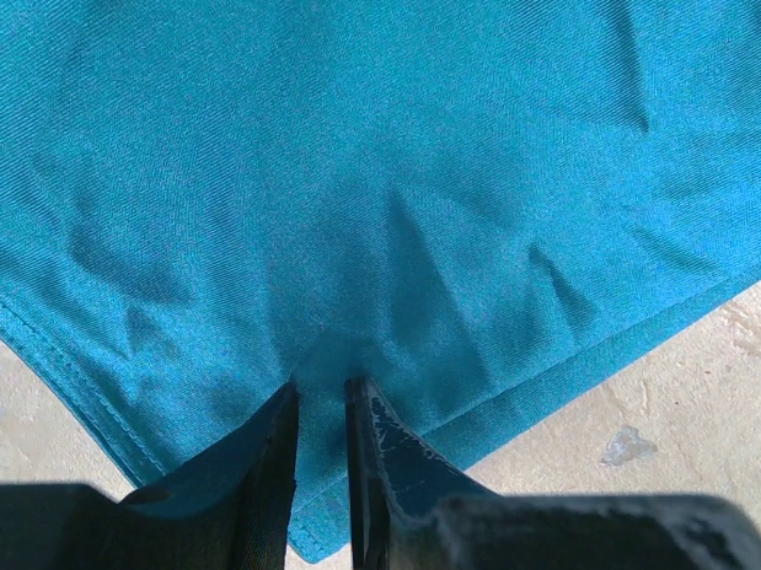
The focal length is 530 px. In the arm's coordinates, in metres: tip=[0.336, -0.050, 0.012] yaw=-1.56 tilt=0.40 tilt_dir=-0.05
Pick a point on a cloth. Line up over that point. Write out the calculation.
Cloth: pixel (239, 195)
Where the gripper would land: (329, 389)
Gap right in the picture ≈ -0.020 m
Gap up in the picture ≈ 0.054 m
Picture right, in the arm's axes = (cos(yaw), sin(yaw)) = (cos(-1.56), sin(-1.56)) = (0.011, -1.000)
Picture up, in the arm's axes = (-sin(yaw), cos(yaw)) = (1.000, 0.011)
Move = gap right * picture right + gap up * picture up = -0.020 * (0.011, -1.000) + 0.054 * (1.000, 0.011) = (0.054, 0.021) m
Target = tip + move = (0.336, -0.050) + (0.054, 0.021) = (0.390, -0.029) m
Distance to move = sqrt(0.054^2 + 0.021^2) = 0.058 m
Lined up to begin with (within 0.02 m)? 0.058 >= 0.02, so no
